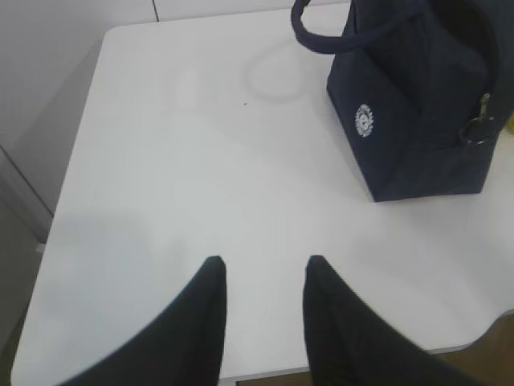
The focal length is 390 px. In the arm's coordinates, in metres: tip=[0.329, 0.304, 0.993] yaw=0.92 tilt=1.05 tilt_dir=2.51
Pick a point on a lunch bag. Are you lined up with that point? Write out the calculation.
Lunch bag: pixel (426, 105)
Spot straight below the gripper: below the image
Error right in the image ≈ 0.104 m
Error up in the image ≈ 0.155 m
Image right, in the arm's axes = (cos(yaw), sin(yaw)) = (cos(0.92), sin(0.92)) = (0.606, 0.796)
Image up, in the arm's axes = (-sin(yaw), cos(yaw)) = (-0.796, 0.606)
Move = error right × image right + error up × image up = 0.104 × (0.606, 0.796) + 0.155 × (-0.796, 0.606) = (-0.060, 0.177) m
Goal = tip + move = (0.329, 0.304) + (-0.060, 0.177) = (0.269, 0.481) m
Length of the move = √((-0.060)² + 0.177²) = 0.187 m
Lined up (within 0.02 m)? 0.187 ≥ 0.02, so no
